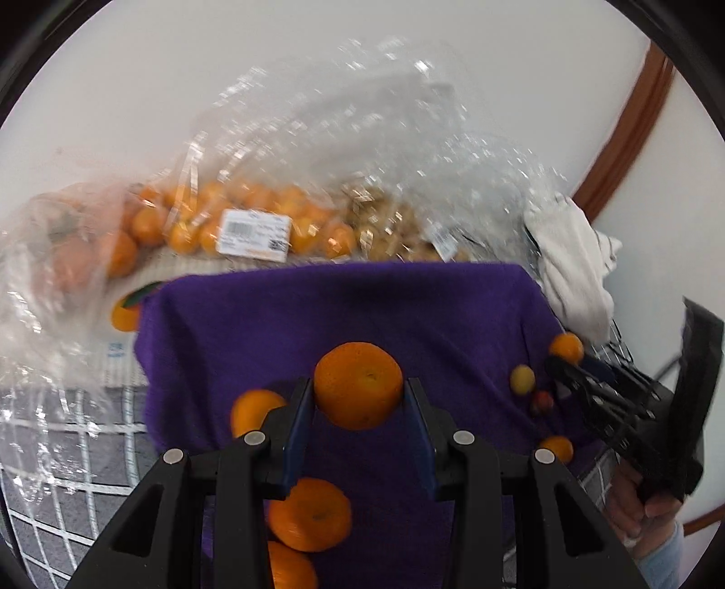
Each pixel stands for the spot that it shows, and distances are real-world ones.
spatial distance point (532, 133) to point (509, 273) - 273 mm
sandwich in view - no
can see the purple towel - yes
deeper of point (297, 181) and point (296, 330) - point (297, 181)
